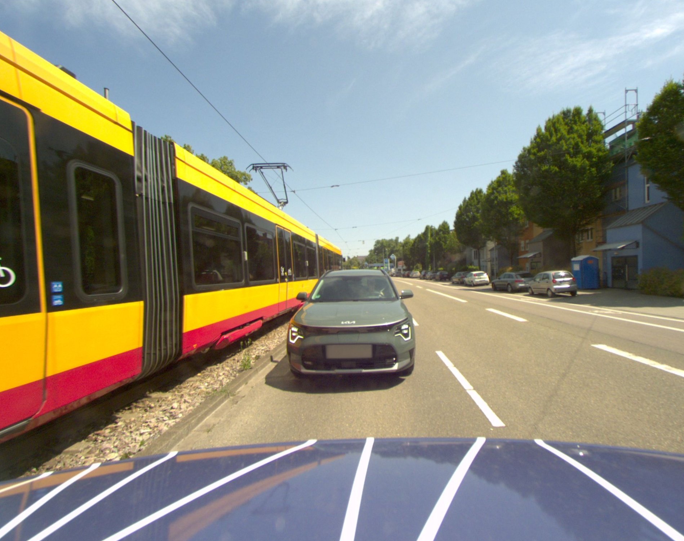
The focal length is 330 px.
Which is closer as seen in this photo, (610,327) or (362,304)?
(362,304)

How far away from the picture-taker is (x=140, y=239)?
13.3 feet

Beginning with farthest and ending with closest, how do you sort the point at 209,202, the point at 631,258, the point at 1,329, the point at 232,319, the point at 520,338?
the point at 631,258 > the point at 520,338 > the point at 232,319 > the point at 209,202 > the point at 1,329

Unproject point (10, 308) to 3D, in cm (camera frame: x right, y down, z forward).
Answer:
(-235, 28, 258)

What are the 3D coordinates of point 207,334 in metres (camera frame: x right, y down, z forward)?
(-2.06, 1.00, 5.34)

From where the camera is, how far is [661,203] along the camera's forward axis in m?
17.5

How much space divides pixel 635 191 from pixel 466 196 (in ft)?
88.0

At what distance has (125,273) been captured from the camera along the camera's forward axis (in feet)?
12.4

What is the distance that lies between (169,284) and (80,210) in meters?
1.29

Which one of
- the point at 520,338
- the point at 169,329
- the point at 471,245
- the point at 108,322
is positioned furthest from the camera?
the point at 471,245

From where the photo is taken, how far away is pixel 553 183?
2199 cm

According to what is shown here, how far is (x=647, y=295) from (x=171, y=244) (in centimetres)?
2126

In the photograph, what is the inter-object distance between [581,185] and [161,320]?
25847 mm

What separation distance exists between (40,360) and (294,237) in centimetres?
853

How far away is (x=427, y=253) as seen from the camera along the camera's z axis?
73.4 meters

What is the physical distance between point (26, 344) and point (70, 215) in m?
1.36

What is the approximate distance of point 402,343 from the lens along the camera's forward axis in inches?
167

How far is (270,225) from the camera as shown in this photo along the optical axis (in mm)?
8655

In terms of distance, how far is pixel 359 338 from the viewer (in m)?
4.03

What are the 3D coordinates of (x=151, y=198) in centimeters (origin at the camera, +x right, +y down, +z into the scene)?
(-231, -88, 428)

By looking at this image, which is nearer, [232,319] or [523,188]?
[232,319]

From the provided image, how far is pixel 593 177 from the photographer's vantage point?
20.8 meters

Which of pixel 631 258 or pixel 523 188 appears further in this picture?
pixel 523 188
